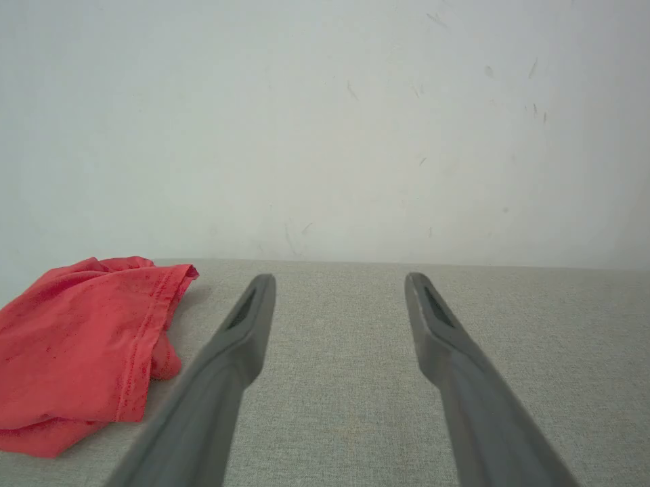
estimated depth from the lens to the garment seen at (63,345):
0.28 metres
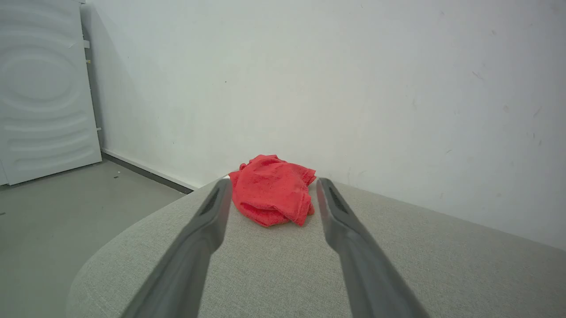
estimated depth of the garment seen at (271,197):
0.37 metres
